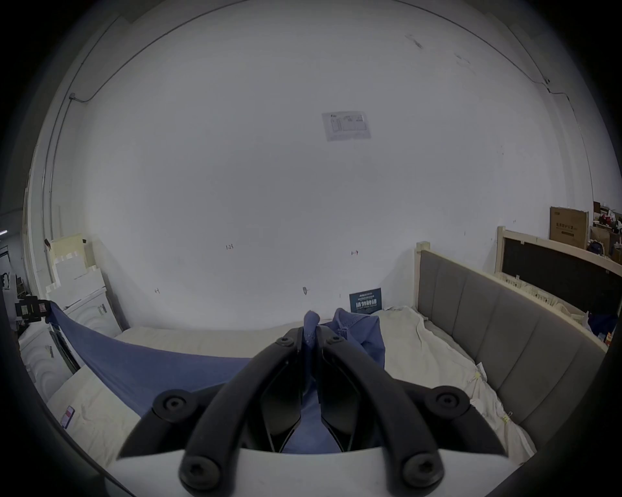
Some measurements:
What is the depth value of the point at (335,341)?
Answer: 0.083 m
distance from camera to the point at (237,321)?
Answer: 0.939 m
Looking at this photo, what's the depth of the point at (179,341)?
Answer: 0.787 m
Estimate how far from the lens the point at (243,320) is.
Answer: 0.937 m
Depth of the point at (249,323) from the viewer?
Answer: 0.942 m
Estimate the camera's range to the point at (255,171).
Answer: 0.795 m
